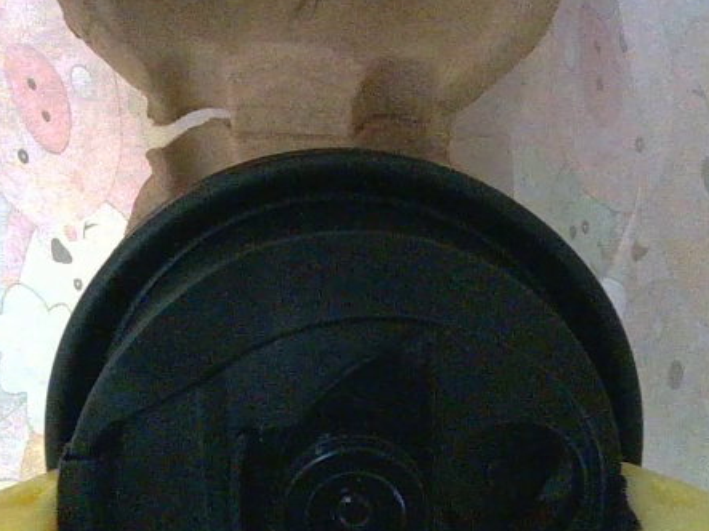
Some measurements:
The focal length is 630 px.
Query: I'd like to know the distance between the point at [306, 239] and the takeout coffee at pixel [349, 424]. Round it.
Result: 2 cm.
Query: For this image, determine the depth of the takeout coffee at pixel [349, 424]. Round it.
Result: 8 cm.
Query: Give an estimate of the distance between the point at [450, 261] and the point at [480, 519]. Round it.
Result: 3 cm.
